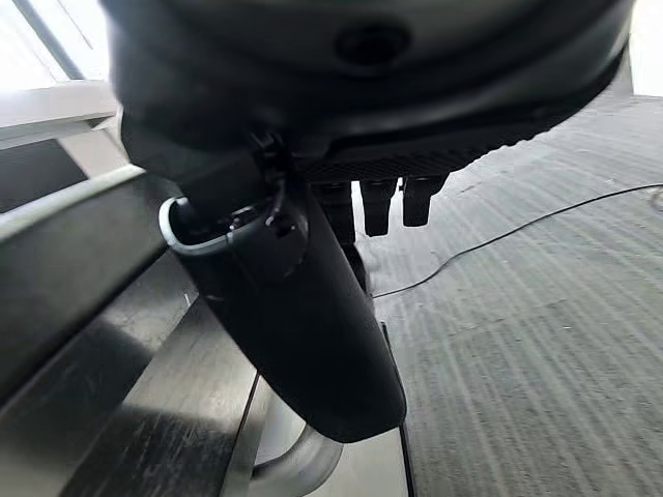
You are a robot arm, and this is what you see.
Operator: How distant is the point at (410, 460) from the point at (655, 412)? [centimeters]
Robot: Straight-line distance, the point at (655, 412) to the point at (410, 460): 38 cm.
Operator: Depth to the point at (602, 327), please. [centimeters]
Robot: The point at (602, 327) appears at a camera distance of 59 cm.
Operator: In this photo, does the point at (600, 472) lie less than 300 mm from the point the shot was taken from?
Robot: No.
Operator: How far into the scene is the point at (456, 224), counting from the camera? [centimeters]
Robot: The distance from the camera to the point at (456, 224) is 114 cm.
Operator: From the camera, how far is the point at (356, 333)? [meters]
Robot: The distance between the lens and the point at (356, 333) is 0.07 m.
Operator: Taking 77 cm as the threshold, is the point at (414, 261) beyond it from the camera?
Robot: Yes.
